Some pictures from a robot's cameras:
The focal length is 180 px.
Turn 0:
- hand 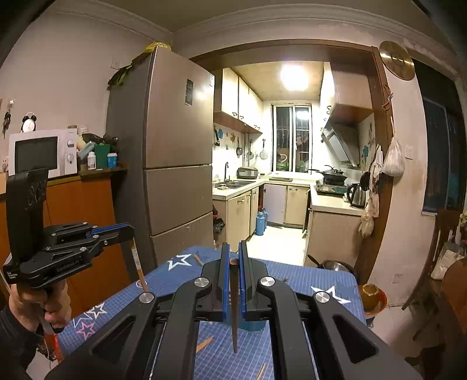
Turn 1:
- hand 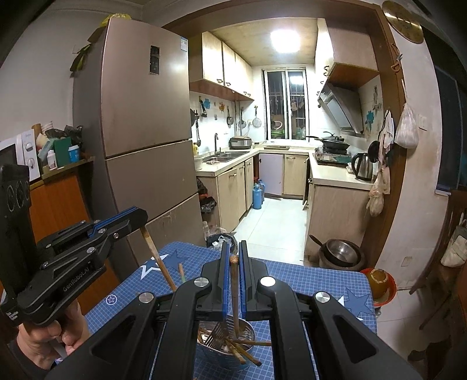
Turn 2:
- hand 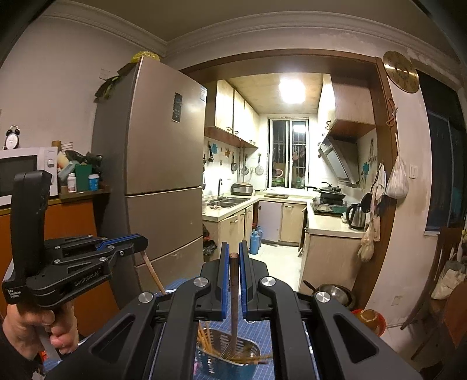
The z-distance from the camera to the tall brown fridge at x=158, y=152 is 81 cm.
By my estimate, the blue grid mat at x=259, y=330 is 46 cm from the camera.
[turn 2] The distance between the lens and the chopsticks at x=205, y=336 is 31 cm.
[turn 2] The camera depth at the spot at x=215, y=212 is 183 cm.
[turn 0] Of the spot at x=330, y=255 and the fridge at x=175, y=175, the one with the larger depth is the spot at x=330, y=255.
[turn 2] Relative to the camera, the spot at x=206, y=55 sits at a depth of 116 cm.
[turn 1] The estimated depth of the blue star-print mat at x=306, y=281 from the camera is 47 cm.
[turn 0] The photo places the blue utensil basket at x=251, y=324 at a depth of 37 cm.
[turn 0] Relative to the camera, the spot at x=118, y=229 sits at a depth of 17 cm.
